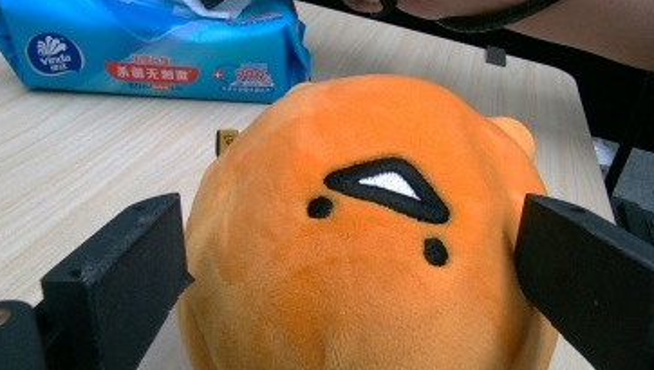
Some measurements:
Along the camera's viewing axis, how much farther is the spot at (143, 82) than the spot at (8, 139) (cm)? A rough figure will do. Don't use digits. Four centimetres.
How far is the spot at (24, 278) from where the picture was taken (cm)? A rough figure will do. Don't use digits. Seventeen centimetres.
Which lies at the greater depth: the spot at (532, 67) or the spot at (494, 351)? The spot at (532, 67).
Quick check: how far is the spot at (42, 80) from the spot at (8, 139) (cm)? A rough figure will do. Don't use digits. Five centimetres.
Check whether the distance from the camera to the spot at (42, 80) is below 40 centimetres. Reply YES or NO. YES.
Can you tell how far the spot at (210, 262) is from the camera (cm)? A rough figure will do. Don't use digits. Nine centimetres.
